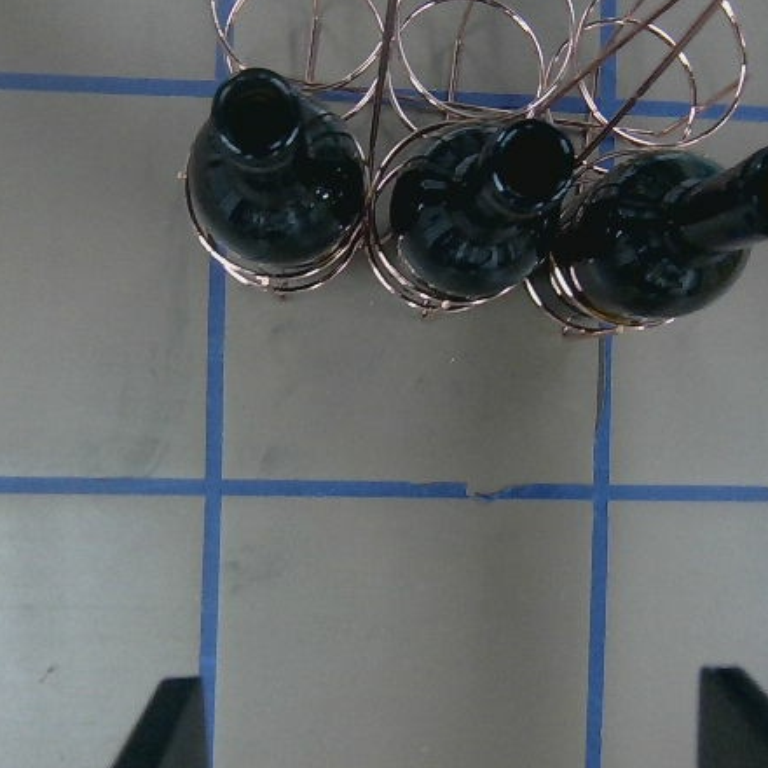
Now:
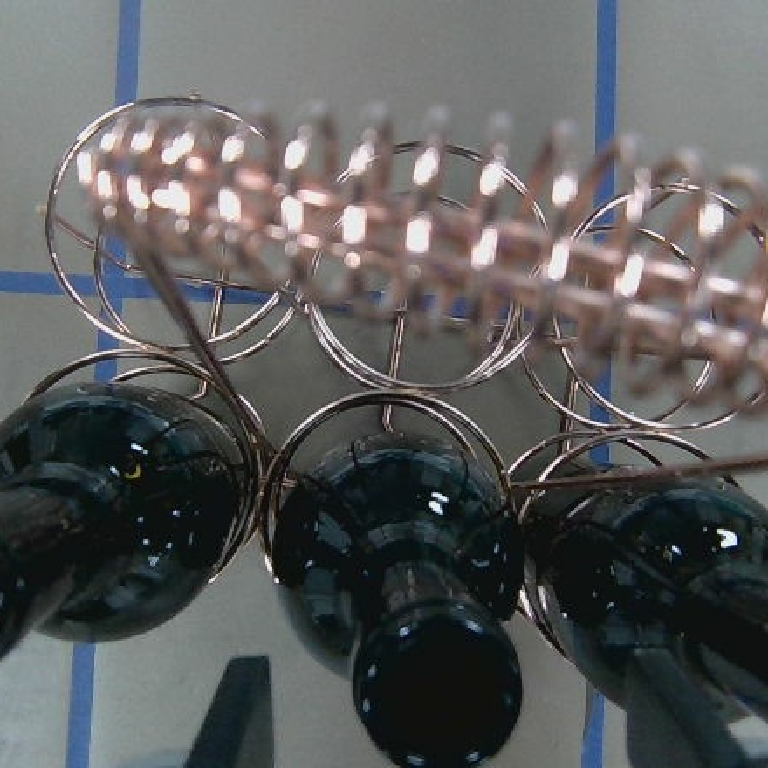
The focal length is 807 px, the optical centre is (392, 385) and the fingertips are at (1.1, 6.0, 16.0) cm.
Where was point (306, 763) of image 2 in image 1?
[386, 454]
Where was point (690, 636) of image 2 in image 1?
[671, 230]
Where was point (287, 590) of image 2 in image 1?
[402, 237]
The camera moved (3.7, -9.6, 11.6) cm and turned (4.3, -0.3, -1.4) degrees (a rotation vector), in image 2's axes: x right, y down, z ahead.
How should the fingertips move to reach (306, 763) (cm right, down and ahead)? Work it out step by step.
Match in image 1: (386, 454)
Lens distortion: small
Corrected for the turn = (386, 454) rotated by (-4.3, 0.3, 1.4) degrees = (388, 515)
Disparity in y = 515 - 763 = -248 px
Pixels from centre = 515 - 385 = 130 px
Depth = (focal length * move down - pixels from centre * move ahead) / disparity = (807 * (-9.6) - 130 * 11.6) / (-248) = (-7747.2 - 1508) / (-248) = -9255.2 / (-248) = 37.3 cm
Right of the camera = (x - centre x) * depth / focal length = (306 - 392) * 37.3 / 807 = -4.0 cm
Down from the camera = (y - centre y) * depth / focal length = (763 - 385) * 37.3 / 807 = 17.5 cm
Offset = (right, down, depth) - fingertips = (-4.0, 17.5, 37.3) - (1.1, 6.0, 16.0) = (-5.1, 11.5, 21.3) cm
Between the fingers? no
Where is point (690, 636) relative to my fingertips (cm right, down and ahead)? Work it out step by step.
Match in image 1: (671, 230)
Lens distortion: small
Corrected for the turn = (671, 230) rotated by (-4.3, 0.3, 1.4) degrees = (676, 299)
Disparity in y = 299 - 636 = -337 px
Pixels from centre = 299 - 385 = -86 px
Depth = (focal length * move down - pixels from centre * move ahead) / disparity = (807 * (-9.6) - (-86) * 11.6) / (-337) = (-7747.2 - (-997.6)) / (-337) = -6749.6 / (-337) = 20.0 cm
Right of the camera = (x - centre x) * depth / focal length = (690 - 392) * 20.0 / 807 = 7.4 cm
Down from the camera = (y - centre y) * depth / focal length = (636 - 385) * 20.0 / 807 = 6.2 cm
Offset = (right, down, depth) - fingertips = (7.4, 6.2, 20.0) - (1.1, 6.0, 16.0) = (6.3, 0.2, 4.0) cm
Between the fingers? no
